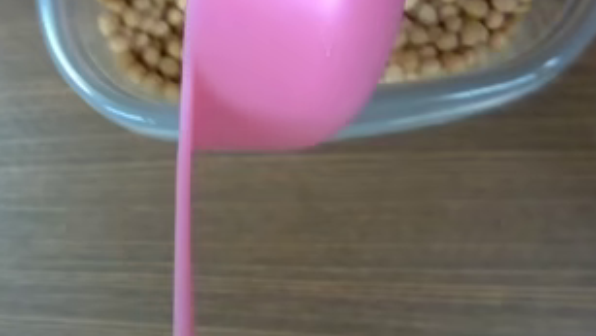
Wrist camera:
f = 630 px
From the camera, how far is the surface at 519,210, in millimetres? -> 251 mm
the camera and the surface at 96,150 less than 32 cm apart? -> yes
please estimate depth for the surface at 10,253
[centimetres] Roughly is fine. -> 25 cm
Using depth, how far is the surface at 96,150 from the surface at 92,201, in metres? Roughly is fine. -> 0.02 m
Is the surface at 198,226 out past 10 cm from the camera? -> yes
